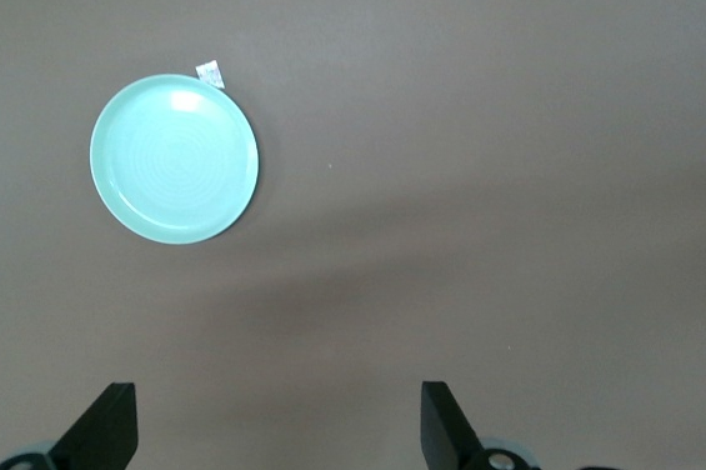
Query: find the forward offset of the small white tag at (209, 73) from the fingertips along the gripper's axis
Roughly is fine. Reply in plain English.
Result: Counting only the direction the gripper points, the small white tag at (209, 73) is ahead of the jaw tips by 15 inches.
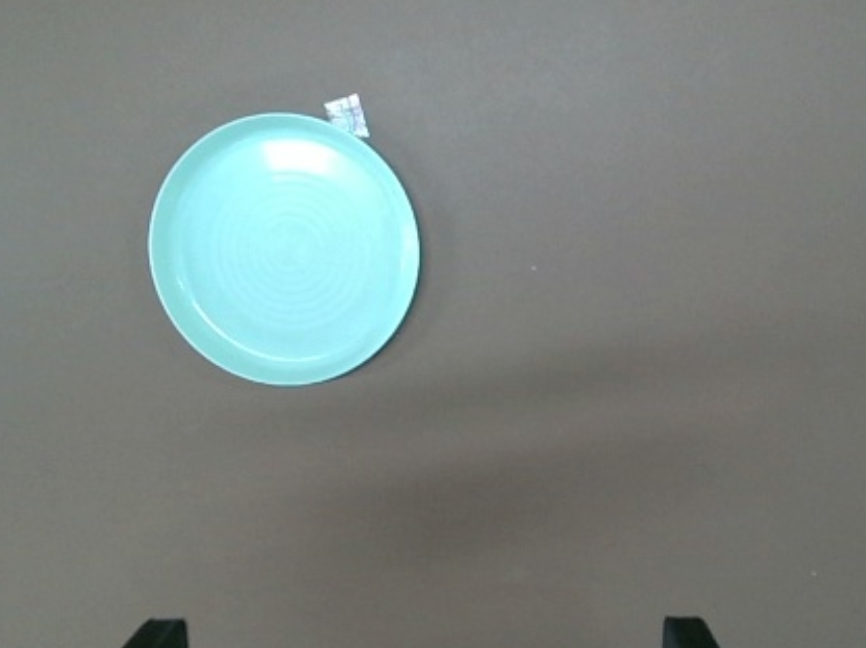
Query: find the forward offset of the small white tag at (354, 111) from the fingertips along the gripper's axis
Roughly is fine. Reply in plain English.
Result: Counting only the direction the gripper points, the small white tag at (354, 111) is ahead of the jaw tips by 16 inches.
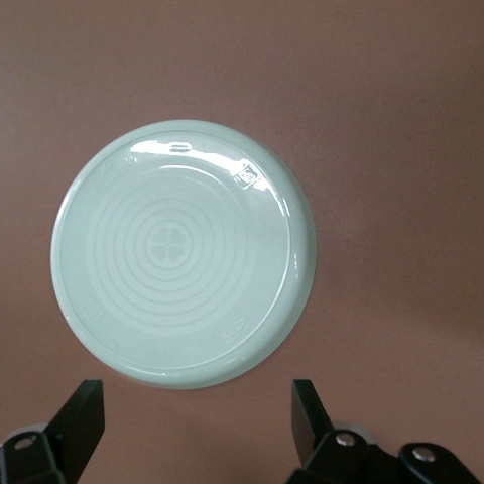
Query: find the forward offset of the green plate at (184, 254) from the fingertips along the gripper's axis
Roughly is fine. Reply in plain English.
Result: Counting only the direction the gripper points, the green plate at (184, 254) is ahead of the jaw tips by 3 inches.
